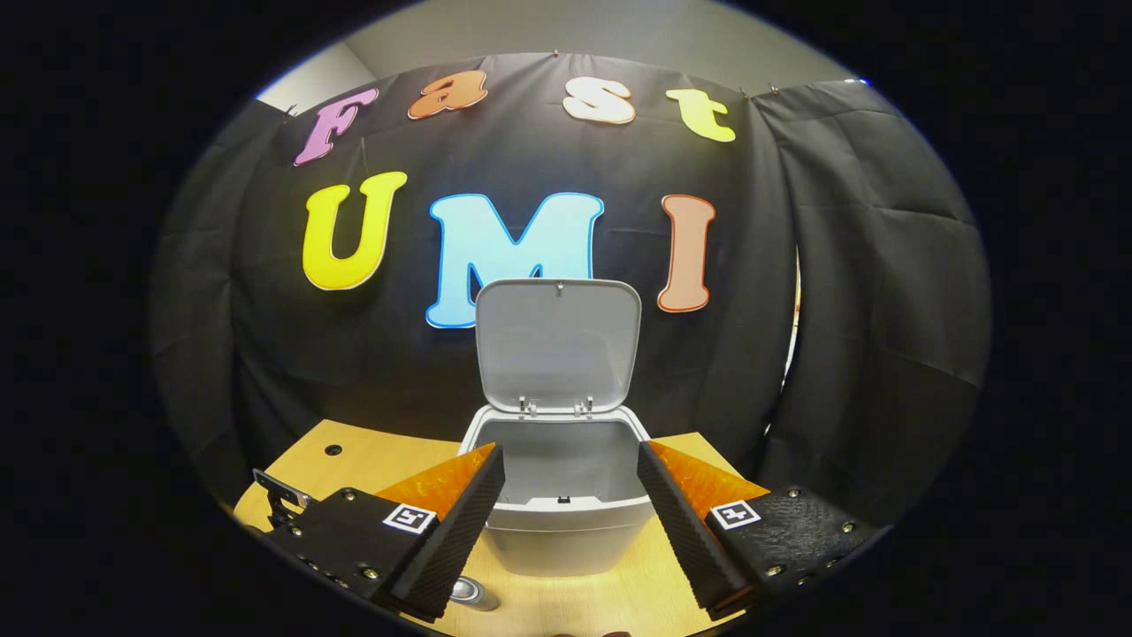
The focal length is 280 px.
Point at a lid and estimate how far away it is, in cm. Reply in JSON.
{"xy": [555, 324], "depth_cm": 31.1}
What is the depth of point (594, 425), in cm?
35.2
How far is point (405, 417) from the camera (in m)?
0.583
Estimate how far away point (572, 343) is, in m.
0.322
